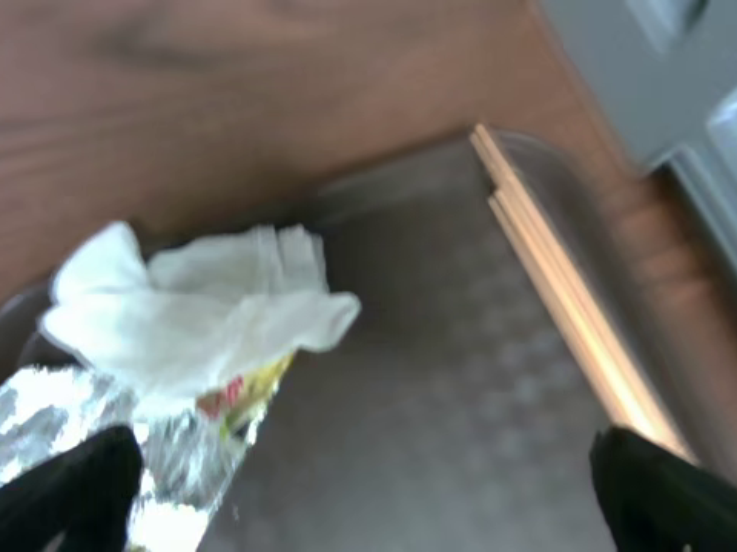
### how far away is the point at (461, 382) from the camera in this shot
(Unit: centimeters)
22.9 centimeters

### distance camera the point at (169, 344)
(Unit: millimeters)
198 millimeters

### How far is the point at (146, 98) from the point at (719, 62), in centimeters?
26.8 centimeters

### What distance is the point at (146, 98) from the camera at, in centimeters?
25.9 centimeters

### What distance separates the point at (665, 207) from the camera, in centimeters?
26.3 centimeters

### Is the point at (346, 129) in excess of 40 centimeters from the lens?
no

